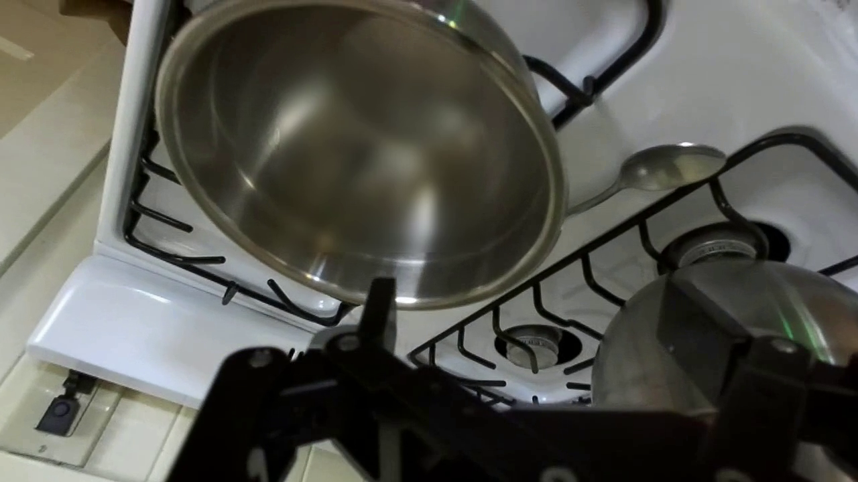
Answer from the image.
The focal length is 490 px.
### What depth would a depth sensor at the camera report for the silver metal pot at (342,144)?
It's roughly 10.3 inches from the lens.

